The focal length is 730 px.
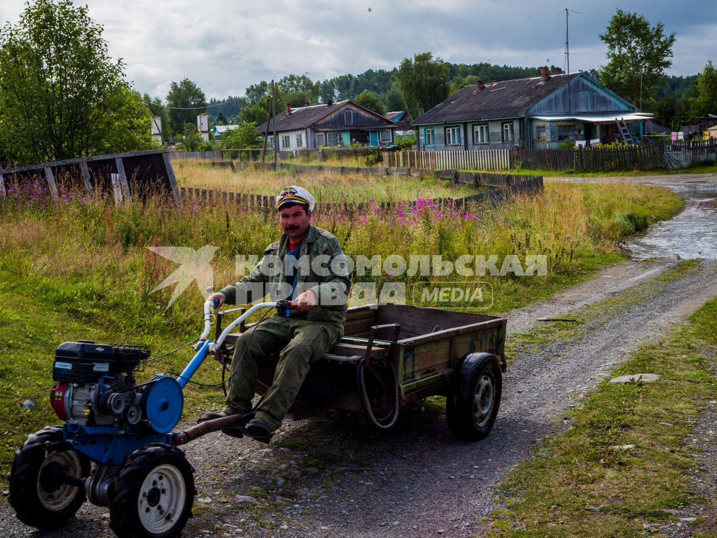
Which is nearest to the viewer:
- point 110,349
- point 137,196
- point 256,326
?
point 110,349

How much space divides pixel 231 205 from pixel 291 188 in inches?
326

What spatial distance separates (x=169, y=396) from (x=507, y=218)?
532 inches

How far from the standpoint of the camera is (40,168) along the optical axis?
14.8m

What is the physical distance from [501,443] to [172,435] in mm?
2944

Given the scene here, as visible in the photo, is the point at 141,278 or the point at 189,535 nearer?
the point at 189,535

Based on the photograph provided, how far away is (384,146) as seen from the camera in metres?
67.5

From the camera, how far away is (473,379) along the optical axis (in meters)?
6.16

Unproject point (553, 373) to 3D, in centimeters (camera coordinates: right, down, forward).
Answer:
(219, 118, 828)

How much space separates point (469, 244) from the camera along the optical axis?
564 inches

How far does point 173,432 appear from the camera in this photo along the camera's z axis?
4878 mm

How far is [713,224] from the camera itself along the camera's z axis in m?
21.3

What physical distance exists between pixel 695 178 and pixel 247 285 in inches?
1268

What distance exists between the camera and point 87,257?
10299mm

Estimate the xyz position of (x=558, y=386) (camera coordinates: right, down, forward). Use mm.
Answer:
(2119, 1249, 7812)

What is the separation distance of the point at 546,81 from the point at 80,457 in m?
55.4

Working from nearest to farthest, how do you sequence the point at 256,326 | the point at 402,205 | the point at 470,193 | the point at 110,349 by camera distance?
the point at 110,349, the point at 256,326, the point at 402,205, the point at 470,193

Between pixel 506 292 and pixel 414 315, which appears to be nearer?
pixel 414 315

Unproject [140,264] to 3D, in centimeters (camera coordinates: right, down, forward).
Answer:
(-313, -6, 1049)

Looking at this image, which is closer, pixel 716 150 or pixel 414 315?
pixel 414 315

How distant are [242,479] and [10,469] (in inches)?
63.9

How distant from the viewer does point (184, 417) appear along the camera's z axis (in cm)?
658

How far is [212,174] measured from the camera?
32828 mm
